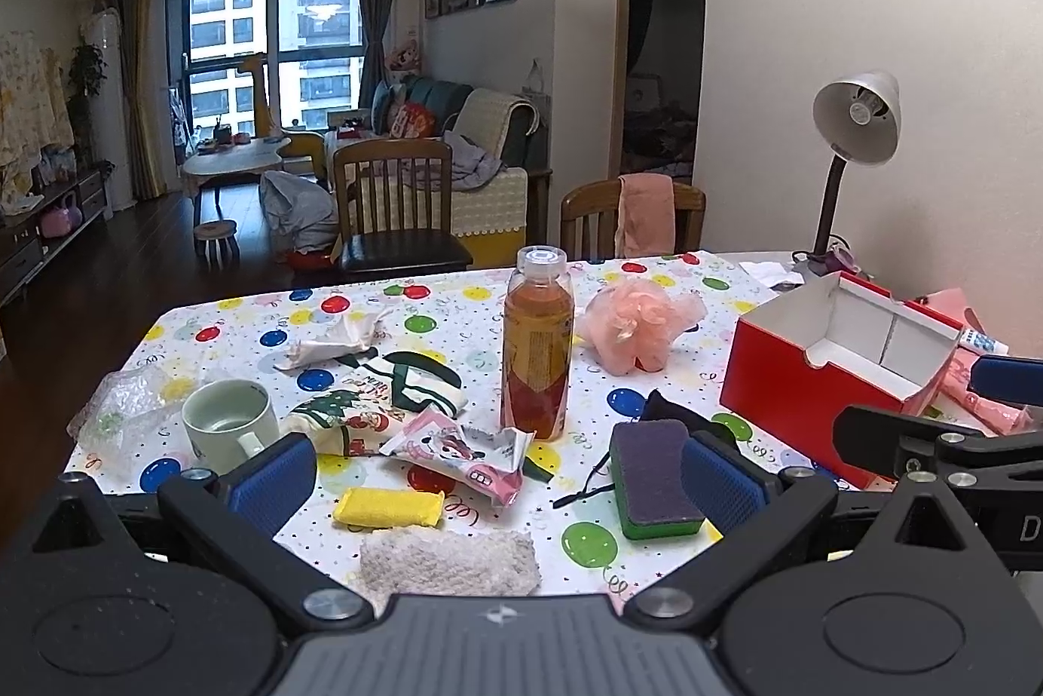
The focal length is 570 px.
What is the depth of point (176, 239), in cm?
323.4
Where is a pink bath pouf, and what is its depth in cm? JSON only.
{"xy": [629, 320], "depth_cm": 61.4}
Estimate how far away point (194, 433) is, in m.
0.419
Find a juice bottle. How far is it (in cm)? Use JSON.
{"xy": [537, 344], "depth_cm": 49.1}
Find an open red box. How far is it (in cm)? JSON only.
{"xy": [833, 372], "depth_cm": 45.9}
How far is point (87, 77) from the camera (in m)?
3.239
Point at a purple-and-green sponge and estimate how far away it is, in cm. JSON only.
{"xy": [656, 479], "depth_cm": 43.4}
